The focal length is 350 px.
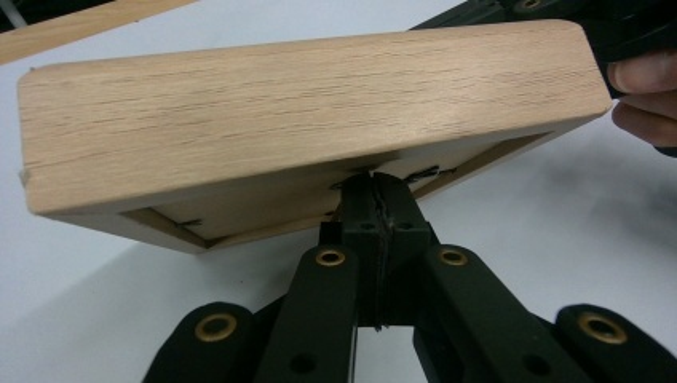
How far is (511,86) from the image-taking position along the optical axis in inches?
3.40

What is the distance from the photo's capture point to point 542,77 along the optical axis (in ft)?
0.298

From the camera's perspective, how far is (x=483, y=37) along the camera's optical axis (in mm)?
85

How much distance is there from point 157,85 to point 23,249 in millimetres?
170

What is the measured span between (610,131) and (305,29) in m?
0.254

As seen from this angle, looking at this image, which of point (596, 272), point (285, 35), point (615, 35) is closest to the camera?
point (615, 35)

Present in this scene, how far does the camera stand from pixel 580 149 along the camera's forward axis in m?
0.232

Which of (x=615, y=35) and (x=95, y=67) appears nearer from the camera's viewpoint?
(x=95, y=67)

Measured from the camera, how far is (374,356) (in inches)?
5.80

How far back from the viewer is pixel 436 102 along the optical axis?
7.7 centimetres

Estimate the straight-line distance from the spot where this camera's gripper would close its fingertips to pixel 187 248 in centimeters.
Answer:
8.6

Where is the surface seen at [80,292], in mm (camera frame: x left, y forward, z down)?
(119, 158, 46)

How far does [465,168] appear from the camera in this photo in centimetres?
15.6

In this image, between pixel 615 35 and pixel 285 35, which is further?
pixel 285 35

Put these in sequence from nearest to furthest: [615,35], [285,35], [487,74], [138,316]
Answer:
1. [487,74]
2. [615,35]
3. [138,316]
4. [285,35]

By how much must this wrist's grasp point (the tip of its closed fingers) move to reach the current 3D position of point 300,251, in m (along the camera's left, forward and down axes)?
(0.029, 0.063, 0.023)

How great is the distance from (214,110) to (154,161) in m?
0.014

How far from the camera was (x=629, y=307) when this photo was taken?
6.55 inches

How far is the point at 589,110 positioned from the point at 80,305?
0.211m

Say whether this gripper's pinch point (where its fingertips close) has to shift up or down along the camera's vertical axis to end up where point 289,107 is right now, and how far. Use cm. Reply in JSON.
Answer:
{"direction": "up", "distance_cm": 2.4}

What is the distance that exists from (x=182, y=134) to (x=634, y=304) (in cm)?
21.2

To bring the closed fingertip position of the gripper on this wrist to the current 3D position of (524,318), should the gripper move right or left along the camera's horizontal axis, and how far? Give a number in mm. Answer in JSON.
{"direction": "right", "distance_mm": 18}

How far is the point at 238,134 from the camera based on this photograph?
65 mm

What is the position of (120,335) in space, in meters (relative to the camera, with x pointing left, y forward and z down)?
(0.094, 0.148, 0.062)

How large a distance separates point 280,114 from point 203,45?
0.262 m

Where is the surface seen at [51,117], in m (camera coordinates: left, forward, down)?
(0.049, 0.059, -0.013)

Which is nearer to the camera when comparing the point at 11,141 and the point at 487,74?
the point at 487,74
